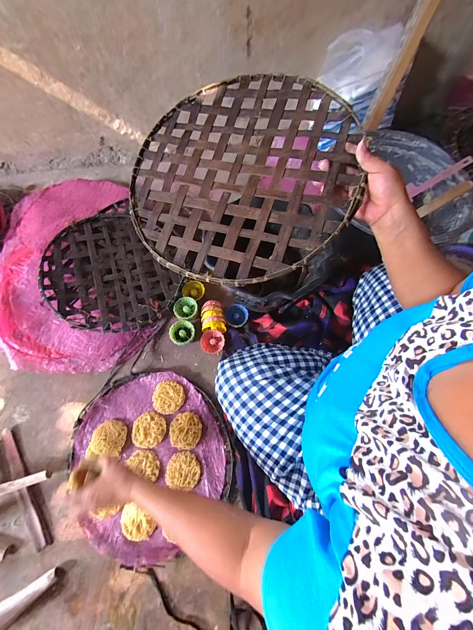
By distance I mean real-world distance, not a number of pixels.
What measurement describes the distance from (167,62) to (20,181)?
66.5cm

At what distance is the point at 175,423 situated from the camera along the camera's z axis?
1.893 ft

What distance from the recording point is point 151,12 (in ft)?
1.923

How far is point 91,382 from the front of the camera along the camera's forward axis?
0.615 metres

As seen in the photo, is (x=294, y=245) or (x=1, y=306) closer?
(x=294, y=245)

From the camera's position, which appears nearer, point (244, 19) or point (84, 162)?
point (244, 19)

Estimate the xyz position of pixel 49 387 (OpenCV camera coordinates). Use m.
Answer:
(-0.471, 0.182, 0.606)

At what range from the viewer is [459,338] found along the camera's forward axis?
0.750ft

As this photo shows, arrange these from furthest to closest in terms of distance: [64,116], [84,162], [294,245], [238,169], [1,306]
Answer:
[84,162], [64,116], [1,306], [238,169], [294,245]

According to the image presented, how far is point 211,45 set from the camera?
0.659m

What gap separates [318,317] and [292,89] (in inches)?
19.56

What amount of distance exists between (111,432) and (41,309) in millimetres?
367

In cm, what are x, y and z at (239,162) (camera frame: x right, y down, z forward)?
(0.6, -25.4, 40.2)

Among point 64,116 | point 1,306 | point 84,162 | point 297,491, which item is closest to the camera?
point 297,491

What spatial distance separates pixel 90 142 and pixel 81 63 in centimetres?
21.2

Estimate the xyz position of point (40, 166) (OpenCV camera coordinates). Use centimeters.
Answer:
(-69.5, -52.8, 85.6)

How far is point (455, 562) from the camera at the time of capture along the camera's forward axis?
0.125m

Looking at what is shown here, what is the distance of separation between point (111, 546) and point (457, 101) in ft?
5.393

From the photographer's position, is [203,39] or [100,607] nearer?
[100,607]

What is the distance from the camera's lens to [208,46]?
0.659m

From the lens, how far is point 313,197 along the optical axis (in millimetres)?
357

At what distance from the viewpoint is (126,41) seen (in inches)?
24.63

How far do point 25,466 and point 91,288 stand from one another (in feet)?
1.415
